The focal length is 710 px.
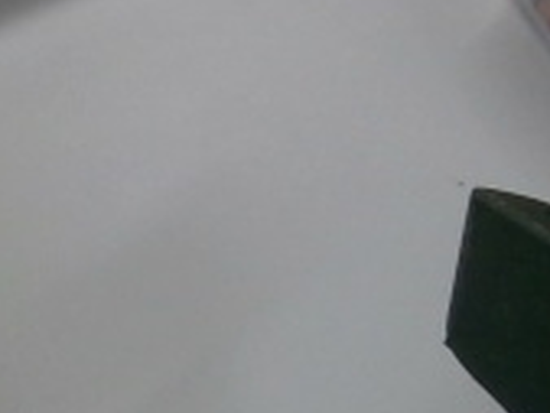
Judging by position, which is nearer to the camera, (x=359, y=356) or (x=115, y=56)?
(x=359, y=356)

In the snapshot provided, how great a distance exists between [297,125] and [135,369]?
102mm

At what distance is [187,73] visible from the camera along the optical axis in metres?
0.24

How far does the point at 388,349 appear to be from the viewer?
0.21 m

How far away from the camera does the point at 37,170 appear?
20.6cm

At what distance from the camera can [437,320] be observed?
221 mm

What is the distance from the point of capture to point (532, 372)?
97 mm

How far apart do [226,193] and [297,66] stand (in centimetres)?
6.2

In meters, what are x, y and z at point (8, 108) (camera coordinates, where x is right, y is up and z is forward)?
(-0.084, 0.031, 0.214)

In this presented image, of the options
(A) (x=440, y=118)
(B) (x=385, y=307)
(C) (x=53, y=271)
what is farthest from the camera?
(A) (x=440, y=118)

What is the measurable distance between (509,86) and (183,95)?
4.88 inches

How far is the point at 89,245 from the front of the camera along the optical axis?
199mm

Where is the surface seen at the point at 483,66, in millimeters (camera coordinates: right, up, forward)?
(75, 52, 283)

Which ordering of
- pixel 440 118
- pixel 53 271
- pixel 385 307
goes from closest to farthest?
pixel 53 271 → pixel 385 307 → pixel 440 118

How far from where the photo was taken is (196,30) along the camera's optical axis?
25.2cm

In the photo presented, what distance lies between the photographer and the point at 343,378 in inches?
7.96

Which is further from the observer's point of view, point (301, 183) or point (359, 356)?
point (301, 183)

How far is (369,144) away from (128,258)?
0.309 feet

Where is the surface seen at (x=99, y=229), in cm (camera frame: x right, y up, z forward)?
(-5.2, -0.7, 20.3)

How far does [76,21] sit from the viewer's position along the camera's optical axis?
239 millimetres

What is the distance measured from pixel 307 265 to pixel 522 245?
121mm

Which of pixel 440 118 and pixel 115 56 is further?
pixel 440 118

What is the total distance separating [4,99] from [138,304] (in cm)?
8.0
